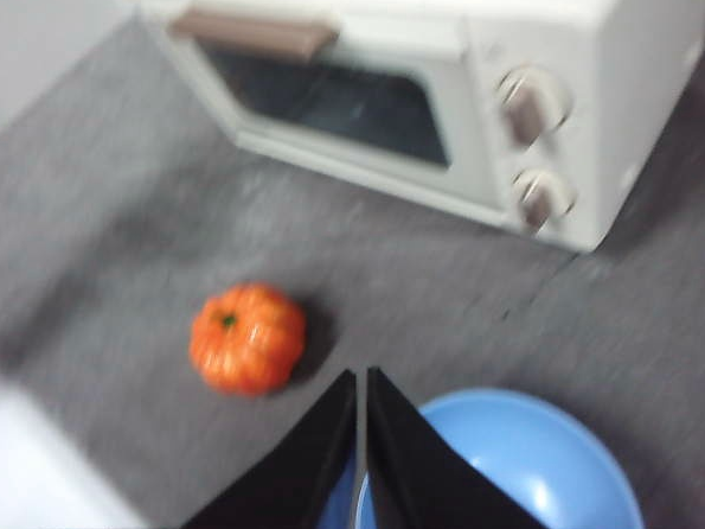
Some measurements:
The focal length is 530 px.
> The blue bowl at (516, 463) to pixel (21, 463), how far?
0.389 m
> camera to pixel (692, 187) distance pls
0.375 m
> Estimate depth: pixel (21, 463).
0.440 m
